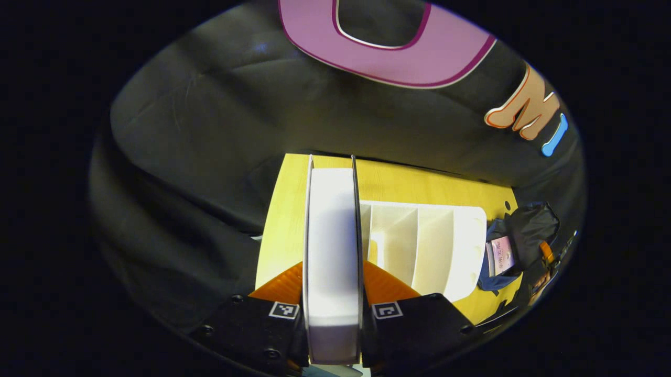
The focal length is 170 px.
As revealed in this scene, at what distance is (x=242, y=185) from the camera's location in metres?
0.454

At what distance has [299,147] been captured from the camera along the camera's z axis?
446 millimetres

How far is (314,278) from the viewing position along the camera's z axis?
3.72 inches

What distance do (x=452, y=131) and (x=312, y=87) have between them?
30.6 cm

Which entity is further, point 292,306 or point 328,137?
point 328,137

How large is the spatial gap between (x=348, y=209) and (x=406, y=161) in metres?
0.398

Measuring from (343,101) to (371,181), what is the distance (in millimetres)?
288

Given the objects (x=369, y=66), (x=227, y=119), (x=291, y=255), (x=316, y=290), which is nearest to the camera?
(x=316, y=290)

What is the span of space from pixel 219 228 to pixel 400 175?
65.4 cm

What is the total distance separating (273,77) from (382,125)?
0.785 ft

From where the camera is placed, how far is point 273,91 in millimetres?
238

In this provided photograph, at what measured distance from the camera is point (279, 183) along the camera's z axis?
0.452 m

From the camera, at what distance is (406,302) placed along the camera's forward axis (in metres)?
0.062

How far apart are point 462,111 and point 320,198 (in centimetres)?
33.8

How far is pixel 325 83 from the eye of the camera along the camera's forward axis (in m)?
0.227

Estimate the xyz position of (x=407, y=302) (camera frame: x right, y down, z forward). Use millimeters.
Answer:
(37, 66, 62)

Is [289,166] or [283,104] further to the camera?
[289,166]

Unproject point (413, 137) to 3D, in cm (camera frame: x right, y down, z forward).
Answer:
(17.5, -13.7, 33.3)

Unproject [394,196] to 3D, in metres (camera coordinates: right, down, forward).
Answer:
(0.175, 0.019, 0.475)

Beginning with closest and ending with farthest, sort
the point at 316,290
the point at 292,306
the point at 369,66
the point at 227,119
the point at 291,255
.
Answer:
1. the point at 292,306
2. the point at 316,290
3. the point at 369,66
4. the point at 227,119
5. the point at 291,255

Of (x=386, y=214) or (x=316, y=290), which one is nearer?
(x=316, y=290)

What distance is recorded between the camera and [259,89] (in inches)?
9.04

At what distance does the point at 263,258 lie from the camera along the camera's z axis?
1.169 ft
